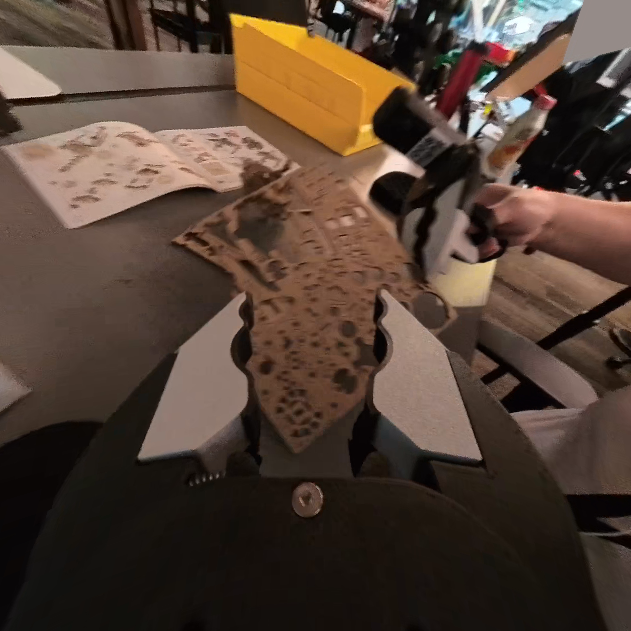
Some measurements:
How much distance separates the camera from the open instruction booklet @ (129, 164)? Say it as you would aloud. two hundred seventy-eight millimetres
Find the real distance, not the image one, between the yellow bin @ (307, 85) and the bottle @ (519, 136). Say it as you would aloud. five hundred eighty-four millimetres
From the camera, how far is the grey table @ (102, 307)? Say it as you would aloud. one hundred ninety-six millimetres
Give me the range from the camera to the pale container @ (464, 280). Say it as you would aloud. three hundred fifty millimetres
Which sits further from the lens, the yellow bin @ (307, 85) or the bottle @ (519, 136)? the bottle
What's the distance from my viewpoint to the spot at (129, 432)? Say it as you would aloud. sixty-six millimetres
